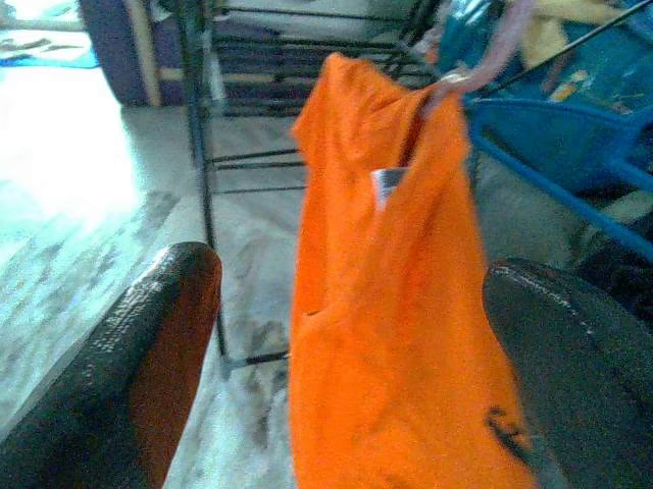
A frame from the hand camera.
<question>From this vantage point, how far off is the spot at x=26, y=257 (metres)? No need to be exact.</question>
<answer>1.01</answer>
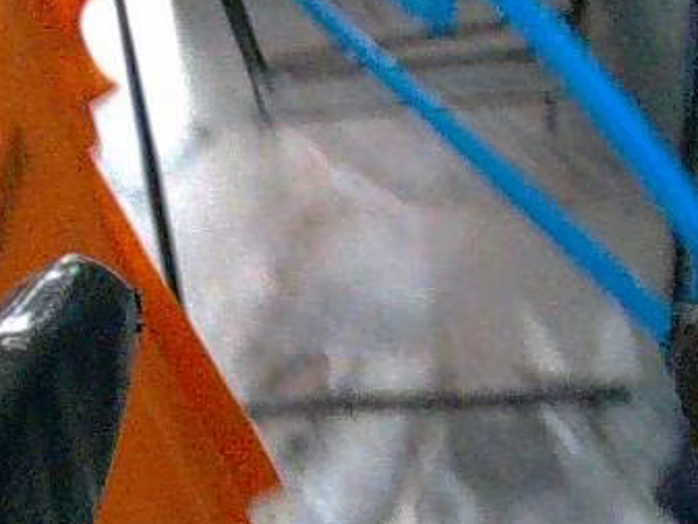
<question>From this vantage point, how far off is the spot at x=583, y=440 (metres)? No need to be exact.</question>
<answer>0.93</answer>
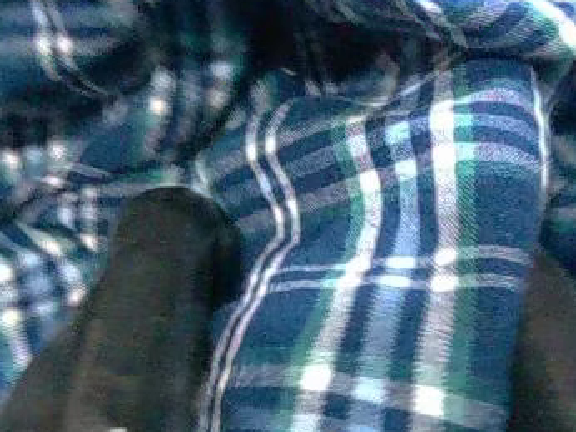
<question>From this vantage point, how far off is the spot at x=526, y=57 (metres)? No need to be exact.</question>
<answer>0.09</answer>
